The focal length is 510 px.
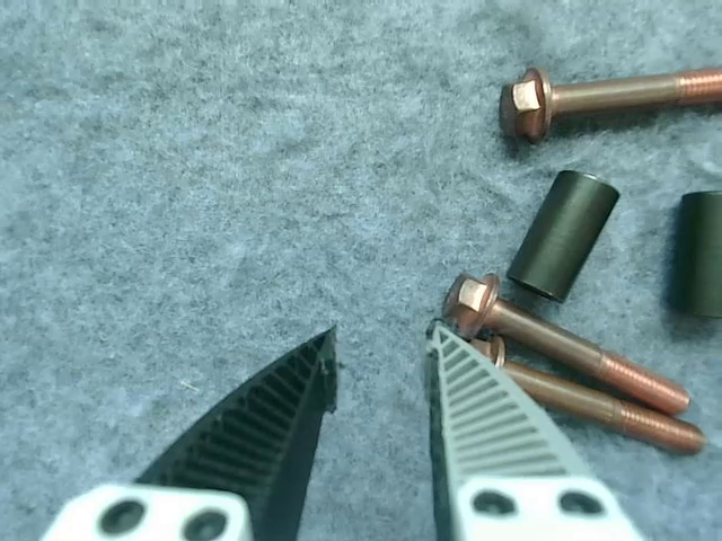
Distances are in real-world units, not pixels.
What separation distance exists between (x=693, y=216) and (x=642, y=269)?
20 mm

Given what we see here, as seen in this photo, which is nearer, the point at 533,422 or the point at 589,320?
the point at 533,422

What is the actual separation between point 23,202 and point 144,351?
0.06 meters

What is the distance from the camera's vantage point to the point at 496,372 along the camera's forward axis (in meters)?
0.11

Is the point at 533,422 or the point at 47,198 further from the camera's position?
the point at 47,198

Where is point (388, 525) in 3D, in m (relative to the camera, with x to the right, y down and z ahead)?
(0.008, 0.078, 0.157)

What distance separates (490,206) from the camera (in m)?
0.15

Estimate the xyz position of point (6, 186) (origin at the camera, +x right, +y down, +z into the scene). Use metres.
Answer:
(-0.114, -0.027, 0.164)

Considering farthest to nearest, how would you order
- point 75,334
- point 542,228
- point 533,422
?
point 75,334 > point 542,228 > point 533,422

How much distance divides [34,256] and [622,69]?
0.624ft

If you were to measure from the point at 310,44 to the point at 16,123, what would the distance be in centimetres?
9.8

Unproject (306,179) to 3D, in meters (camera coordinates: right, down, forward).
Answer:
(-0.017, -0.028, 0.157)

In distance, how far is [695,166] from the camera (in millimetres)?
149

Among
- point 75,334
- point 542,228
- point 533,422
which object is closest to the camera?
point 533,422

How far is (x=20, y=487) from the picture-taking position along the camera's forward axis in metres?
0.16

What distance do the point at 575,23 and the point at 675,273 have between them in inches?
3.12

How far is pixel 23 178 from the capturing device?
16.4 centimetres

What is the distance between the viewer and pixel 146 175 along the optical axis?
16.0cm

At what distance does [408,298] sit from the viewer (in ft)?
0.51

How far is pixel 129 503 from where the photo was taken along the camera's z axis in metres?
0.07

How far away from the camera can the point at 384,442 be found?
0.16 metres

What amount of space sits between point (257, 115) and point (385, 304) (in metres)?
0.07
